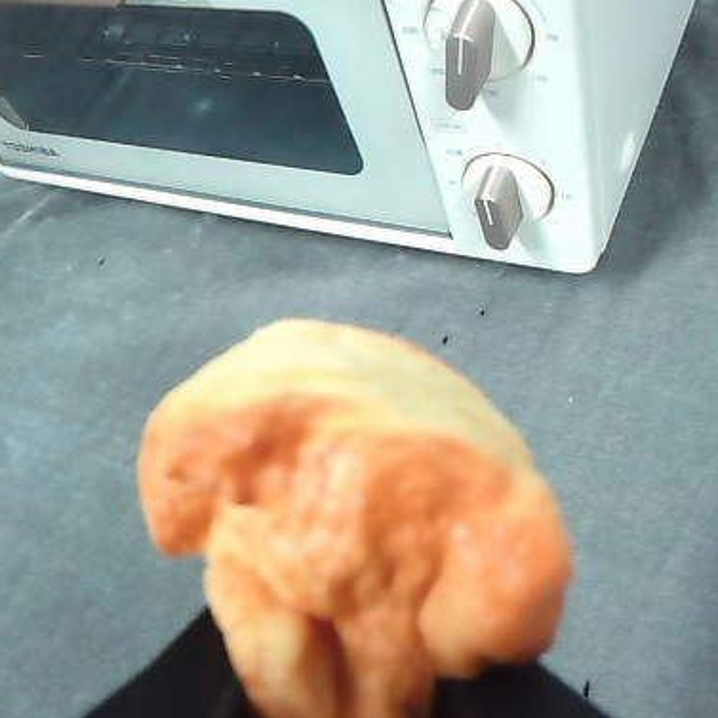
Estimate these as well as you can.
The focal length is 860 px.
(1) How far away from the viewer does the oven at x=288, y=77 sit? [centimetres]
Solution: I'd say 34.5 cm.
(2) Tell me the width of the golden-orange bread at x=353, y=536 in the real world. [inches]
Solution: 1.6 in wide.
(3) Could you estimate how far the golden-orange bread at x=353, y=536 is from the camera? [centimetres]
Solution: Its depth is about 7.7 cm.
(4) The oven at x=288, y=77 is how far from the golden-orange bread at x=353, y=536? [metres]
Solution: Best guess: 0.298 m.
